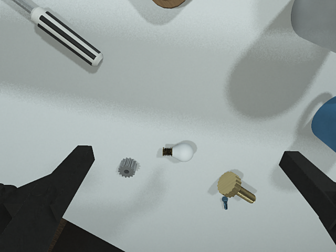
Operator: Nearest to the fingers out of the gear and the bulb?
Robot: bulb
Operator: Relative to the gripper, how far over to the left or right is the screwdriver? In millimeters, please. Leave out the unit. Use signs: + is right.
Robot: -118
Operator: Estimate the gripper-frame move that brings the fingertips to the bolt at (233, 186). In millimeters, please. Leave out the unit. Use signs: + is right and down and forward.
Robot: (85, 150, 117)
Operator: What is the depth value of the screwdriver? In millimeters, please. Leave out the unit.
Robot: 182
